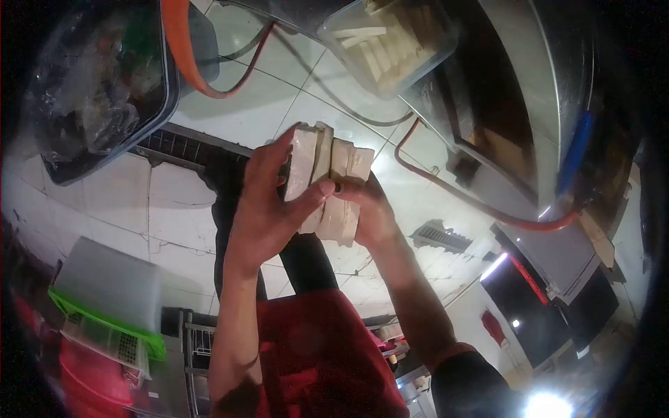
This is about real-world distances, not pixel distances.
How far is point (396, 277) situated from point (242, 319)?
8.34 inches

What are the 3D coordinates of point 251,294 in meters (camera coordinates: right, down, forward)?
(-0.089, 0.095, 0.219)

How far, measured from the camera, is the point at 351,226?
26.0cm

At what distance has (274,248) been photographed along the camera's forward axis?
20.5 cm

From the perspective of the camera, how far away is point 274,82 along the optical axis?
0.554 metres

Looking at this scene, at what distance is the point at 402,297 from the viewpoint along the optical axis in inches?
11.48

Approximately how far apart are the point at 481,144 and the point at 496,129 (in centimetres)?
9.8

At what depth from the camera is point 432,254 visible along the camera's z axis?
158.2 cm

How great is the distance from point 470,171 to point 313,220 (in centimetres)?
107.0

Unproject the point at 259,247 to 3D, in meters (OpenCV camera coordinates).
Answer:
(-0.068, 0.036, 0.198)

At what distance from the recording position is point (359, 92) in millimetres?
642

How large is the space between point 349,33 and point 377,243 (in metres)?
0.386

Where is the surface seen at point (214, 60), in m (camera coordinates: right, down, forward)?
(-0.342, -0.442, 0.452)

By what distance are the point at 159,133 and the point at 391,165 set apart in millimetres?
925

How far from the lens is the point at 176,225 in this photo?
0.744 meters

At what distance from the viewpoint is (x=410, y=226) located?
1247 mm

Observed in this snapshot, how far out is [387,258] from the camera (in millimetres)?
283
